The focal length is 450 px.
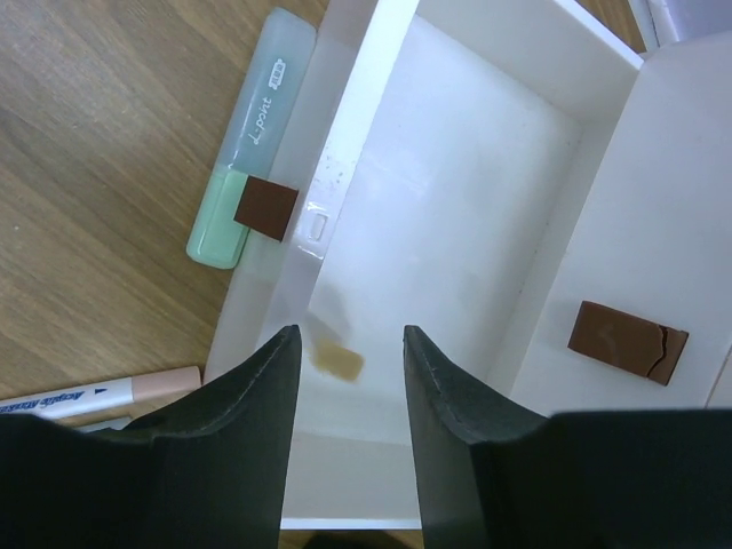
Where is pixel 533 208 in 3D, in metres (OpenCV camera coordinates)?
(0.102, -0.042, 0.278)

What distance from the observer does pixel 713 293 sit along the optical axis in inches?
6.10

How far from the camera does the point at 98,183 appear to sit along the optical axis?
0.192 metres

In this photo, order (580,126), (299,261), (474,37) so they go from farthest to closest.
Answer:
(580,126) > (474,37) > (299,261)

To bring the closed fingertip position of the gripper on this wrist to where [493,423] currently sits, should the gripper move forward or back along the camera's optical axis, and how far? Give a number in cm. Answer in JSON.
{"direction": "back", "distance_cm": 7.8}

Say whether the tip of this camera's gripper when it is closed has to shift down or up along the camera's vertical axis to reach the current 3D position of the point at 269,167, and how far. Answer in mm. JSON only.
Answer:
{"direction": "up", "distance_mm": 70}

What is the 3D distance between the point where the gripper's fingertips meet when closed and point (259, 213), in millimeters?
64

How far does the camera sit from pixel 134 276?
20.6 centimetres

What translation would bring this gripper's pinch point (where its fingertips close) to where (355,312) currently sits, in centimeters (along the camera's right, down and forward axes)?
(-0.2, 0.1, 10.5)

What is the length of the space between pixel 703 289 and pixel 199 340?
0.713ft

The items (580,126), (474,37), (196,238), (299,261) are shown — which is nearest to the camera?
(299,261)

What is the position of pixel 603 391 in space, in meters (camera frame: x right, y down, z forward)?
(0.095, 0.047, 0.181)

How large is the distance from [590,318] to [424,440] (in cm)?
11.9

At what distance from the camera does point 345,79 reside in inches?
6.07

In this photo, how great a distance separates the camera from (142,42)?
187 mm

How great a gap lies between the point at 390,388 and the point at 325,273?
0.086m

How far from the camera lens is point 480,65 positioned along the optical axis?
0.246m

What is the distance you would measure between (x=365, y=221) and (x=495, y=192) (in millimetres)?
83

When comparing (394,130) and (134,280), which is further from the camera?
(394,130)

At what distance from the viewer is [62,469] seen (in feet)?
0.128

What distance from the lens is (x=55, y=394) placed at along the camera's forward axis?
20.1 cm

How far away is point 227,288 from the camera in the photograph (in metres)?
0.226

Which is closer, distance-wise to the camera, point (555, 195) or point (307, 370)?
point (307, 370)

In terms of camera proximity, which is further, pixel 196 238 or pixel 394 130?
pixel 394 130

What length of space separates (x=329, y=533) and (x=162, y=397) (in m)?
0.145

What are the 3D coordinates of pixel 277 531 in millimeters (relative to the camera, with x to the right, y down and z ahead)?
(-22, 61, 108)

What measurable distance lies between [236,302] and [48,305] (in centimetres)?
8.0
